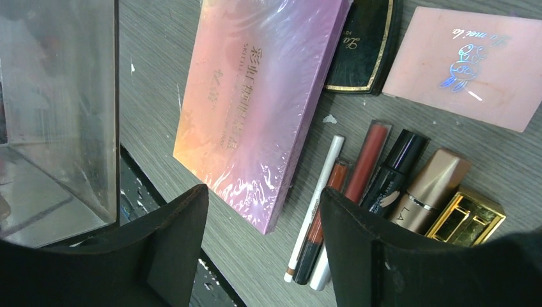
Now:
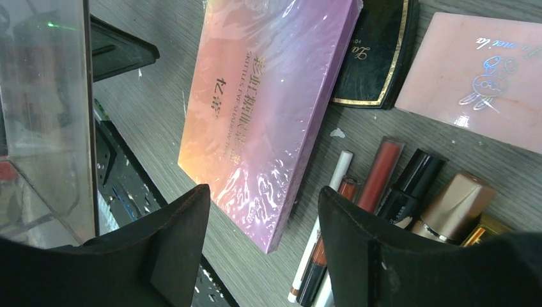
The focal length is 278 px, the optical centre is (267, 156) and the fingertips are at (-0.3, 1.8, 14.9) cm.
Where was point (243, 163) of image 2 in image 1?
[240, 149]
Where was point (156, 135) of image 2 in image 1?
[150, 129]
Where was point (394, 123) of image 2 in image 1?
[382, 108]
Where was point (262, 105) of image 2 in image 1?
[259, 94]
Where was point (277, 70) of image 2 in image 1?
[274, 60]
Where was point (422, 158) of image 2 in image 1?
[408, 137]
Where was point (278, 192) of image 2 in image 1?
[275, 174]
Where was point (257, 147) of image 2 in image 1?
[255, 133]
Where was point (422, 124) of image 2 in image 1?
[406, 108]
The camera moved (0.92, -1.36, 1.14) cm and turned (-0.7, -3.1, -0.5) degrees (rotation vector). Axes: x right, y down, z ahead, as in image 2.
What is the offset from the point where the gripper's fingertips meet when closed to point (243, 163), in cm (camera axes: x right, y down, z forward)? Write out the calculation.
In image 1: (240, 149)
Lens distortion: small
With the camera's turn undone = (240, 149) rotated by (0.7, 3.1, 0.5) degrees = (255, 145)
Parallax in y = 145 − 163 = -18 px
Pixels from centre = 145 − 156 = -11 px
Depth = (focal length × move down − pixels from centre × move ahead) ÷ parallax = (278 × (-1.36) − (-11) × 1.14) ÷ (-18) = (-378.08 − (-12.54)) ÷ (-18) = -365.54 ÷ (-18) = 20.3 cm
Right of the camera = (x − centre x) × depth ÷ focal length = (243 − 267) × 20.3 ÷ 278 = -1.8 cm
Down from the camera = (y − centre y) × depth ÷ focal length = (163 − 156) × 20.3 ÷ 278 = 0.5 cm
Offset = (right, down, depth) − fingertips = (-1.8, 0.5, 20.3) − (-0.3, 1.8, 14.9) = (-1.5, -1.3, 5.4) cm
Between the fingers? no
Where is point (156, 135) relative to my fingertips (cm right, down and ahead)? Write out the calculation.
In image 1: (150, 129)
Lens distortion: small
With the camera's turn undone = (150, 129) rotated by (0.7, 3.1, 0.5) degrees = (167, 125)
Parallax in x = 167 − 156 = 11 px
Pixels from centre = 167 − 267 = -100 px
Depth = (focal length × move right − pixels from centre × move ahead) ÷ parallax = (278 × 0.92 − (-100) × 1.14) ÷ 11 = (255.76 − (-114)) ÷ 11 = 369.76 ÷ 11 = 33.6 cm
Right of the camera = (x − centre x) × depth ÷ focal length = (156 − 267) × 33.6 ÷ 278 = -13.4 cm
Down from the camera = (y − centre y) × depth ÷ focal length = (135 − 156) × 33.6 ÷ 278 = -2.5 cm
Offset = (right, down, depth) − fingertips = (-13.4, -2.5, 33.6) − (-0.3, 1.8, 14.9) = (-13.1, -4.3, 18.7) cm
Between the fingers? no
